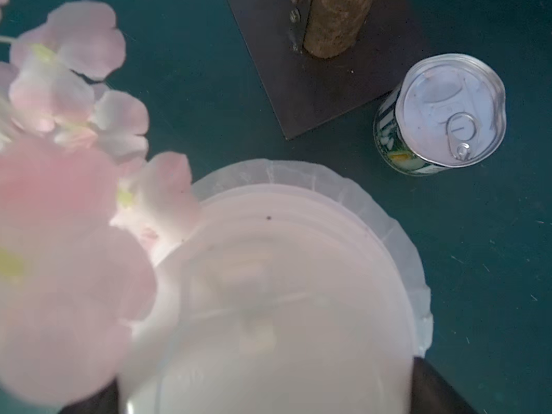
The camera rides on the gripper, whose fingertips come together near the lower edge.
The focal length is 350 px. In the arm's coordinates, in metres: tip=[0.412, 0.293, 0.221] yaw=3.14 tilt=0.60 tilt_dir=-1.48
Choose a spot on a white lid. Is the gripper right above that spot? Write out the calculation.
White lid: pixel (264, 379)
Going straight down, the gripper lands at: (256, 393)
Gap right in the image ≈ 0.002 m
Gap up in the image ≈ 0.007 m
Image right, in the arm's axes = (cos(yaw), sin(yaw)) = (cos(3.14), sin(3.14)) = (-1.000, 0.002)
Image up, in the arm's axes = (-sin(yaw), cos(yaw)) = (-0.002, -1.000)
Move = gap right * image right + gap up * image up = 0.002 * (-1.000, 0.002) + 0.007 * (-0.002, -1.000) = (-0.002, -0.007) m
New position = tip + move = (0.412, 0.293) + (-0.002, -0.007) = (0.410, 0.286) m
Distance to move = sqrt((-0.002)^2 + (-0.007)^2) = 0.007 m
Lined up (within 0.02 m)? 0.007 < 0.02, so yes
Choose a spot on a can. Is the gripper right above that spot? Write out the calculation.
Can: pixel (441, 117)
Going straight down, the gripper lands at: (256, 393)
Gap right in the image ≈ 0.119 m
Gap up in the image ≈ 0.120 m
Image right, in the arm's axes = (cos(yaw), sin(yaw)) = (cos(3.14), sin(3.14)) = (-1.000, 0.002)
Image up, in the arm's axes = (-sin(yaw), cos(yaw)) = (-0.002, -1.000)
Move = gap right * image right + gap up * image up = 0.119 * (-1.000, 0.002) + 0.120 * (-0.002, -1.000) = (-0.119, -0.120) m
New position = tip + move = (0.412, 0.293) + (-0.119, -0.120) = (0.293, 0.173) m
Distance to move = sqrt((-0.119)^2 + (-0.120)^2) = 0.169 m
Lined up (within 0.02 m)? 0.169 >= 0.02, so no
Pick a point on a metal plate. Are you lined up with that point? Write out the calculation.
Metal plate: pixel (316, 89)
Going straight down, the gripper lands at: (256, 393)
Gap right in the image ≈ 0.040 m
Gap up in the image ≈ 0.165 m
Image right, in the arm's axes = (cos(yaw), sin(yaw)) = (cos(3.14), sin(3.14)) = (-1.000, 0.002)
Image up, in the arm's axes = (-sin(yaw), cos(yaw)) = (-0.002, -1.000)
Move = gap right * image right + gap up * image up = 0.040 * (-1.000, 0.002) + 0.165 * (-0.002, -1.000) = (-0.040, -0.165) m
New position = tip + move = (0.412, 0.293) + (-0.040, -0.165) = (0.372, 0.128) m
Distance to move = sqrt((-0.040)^2 + (-0.165)^2) = 0.170 m
Lined up (within 0.02 m)? 0.170 >= 0.02, so no
